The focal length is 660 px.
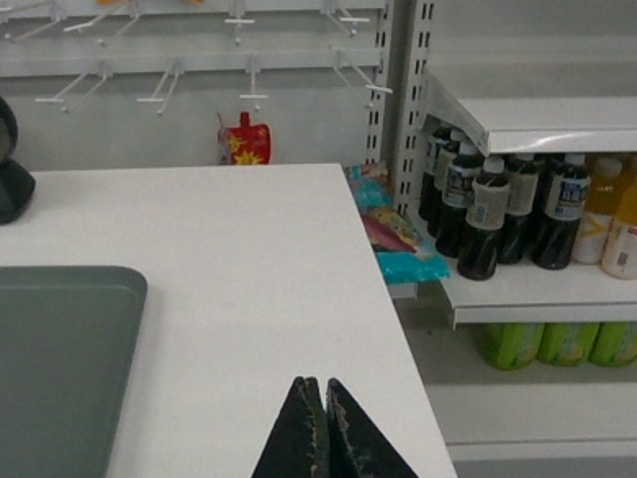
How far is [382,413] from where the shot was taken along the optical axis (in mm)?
445

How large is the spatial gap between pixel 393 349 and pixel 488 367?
0.889 m

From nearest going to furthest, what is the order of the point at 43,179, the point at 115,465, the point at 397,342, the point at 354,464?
the point at 354,464
the point at 115,465
the point at 397,342
the point at 43,179

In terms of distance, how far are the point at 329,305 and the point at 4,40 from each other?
853mm

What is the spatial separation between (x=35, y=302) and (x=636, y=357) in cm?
120.2

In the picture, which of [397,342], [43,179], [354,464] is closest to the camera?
[354,464]

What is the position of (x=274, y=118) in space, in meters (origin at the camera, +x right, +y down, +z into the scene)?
(-0.083, -0.224, 1.221)

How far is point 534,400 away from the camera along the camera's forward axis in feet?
4.157

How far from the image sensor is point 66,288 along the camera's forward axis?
537mm

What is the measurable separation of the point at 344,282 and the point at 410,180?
0.763 metres

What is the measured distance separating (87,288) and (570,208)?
83.9cm

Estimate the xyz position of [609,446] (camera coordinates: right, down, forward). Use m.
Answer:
(0.514, 0.369, 1.210)

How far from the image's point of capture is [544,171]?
3.650 ft

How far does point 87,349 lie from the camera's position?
474 mm

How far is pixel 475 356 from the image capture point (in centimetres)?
135.8

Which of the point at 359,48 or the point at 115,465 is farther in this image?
the point at 359,48

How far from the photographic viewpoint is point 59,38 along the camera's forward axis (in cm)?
108.6

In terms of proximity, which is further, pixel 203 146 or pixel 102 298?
pixel 203 146

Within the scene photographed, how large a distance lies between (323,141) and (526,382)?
1.990ft

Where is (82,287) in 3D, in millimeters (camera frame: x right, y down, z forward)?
(-200, 41, 540)

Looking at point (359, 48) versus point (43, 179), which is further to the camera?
point (359, 48)

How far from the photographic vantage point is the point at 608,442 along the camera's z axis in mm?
1211

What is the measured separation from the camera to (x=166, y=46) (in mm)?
1119
